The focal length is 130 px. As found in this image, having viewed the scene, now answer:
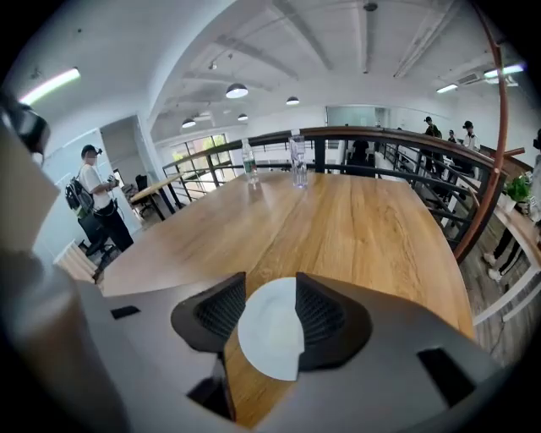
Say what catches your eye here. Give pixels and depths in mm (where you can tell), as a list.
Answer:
- plate (269, 339)
- bottle (250, 161): 595 mm
- dark railing (381, 136): 458 mm
- glass (298, 169)

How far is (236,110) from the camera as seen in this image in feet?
15.916

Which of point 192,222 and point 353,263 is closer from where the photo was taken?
point 353,263

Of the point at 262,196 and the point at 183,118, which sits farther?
the point at 183,118

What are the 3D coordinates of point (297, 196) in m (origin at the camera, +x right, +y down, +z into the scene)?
(0.097, -0.061, 0.458)

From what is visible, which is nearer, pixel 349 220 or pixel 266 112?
pixel 349 220

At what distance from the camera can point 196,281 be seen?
9.27 inches

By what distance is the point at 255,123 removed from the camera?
555.9 centimetres

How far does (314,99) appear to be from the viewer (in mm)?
3860

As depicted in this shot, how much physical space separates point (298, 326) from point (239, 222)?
309mm

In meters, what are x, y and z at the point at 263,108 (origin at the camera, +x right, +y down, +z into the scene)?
(-0.368, -4.683, 4.777)

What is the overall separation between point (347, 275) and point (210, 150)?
152.5 cm

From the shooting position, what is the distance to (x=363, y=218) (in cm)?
30.0

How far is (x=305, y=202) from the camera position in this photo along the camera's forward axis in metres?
0.416

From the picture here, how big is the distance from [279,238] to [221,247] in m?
0.150

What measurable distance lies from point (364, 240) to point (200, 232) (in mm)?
459

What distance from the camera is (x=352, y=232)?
0.273 metres

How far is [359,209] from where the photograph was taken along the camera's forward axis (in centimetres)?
33.5
